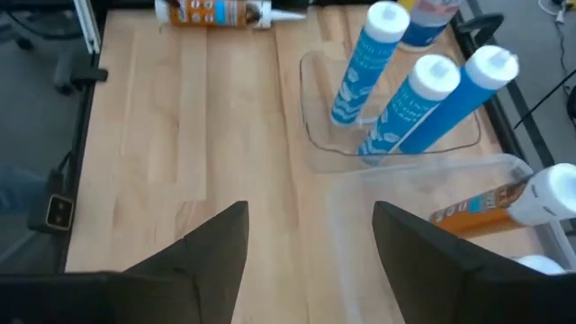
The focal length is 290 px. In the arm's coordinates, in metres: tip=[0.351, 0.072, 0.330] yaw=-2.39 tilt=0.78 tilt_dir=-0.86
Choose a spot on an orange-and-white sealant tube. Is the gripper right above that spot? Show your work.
Orange-and-white sealant tube: at (533, 202)
Where the gripper would land: (283, 270)
Offset right in the image ~ 0.228 m
Offset up in the image ~ 0.049 m
Image right, in the arm's axes = (cos(yaw), sin(yaw)) = (cos(-2.39), sin(-2.39)) = (-0.731, -0.683)
Image up, in the arm's axes = (-sin(yaw), cos(yaw)) = (0.683, -0.731)
Move = offset right * image right + offset up * image up = 0.228 * (-0.731, -0.683) + 0.049 * (0.683, -0.731) = (-0.133, -0.192) m
New position = tip + move = (0.351, 0.072) + (-0.133, -0.192) = (0.218, -0.120) m
Length of the move = sqrt((-0.133)**2 + (-0.192)**2) = 0.234 m
Lined up (within 0.02 m)? 0.234 >= 0.02, so no
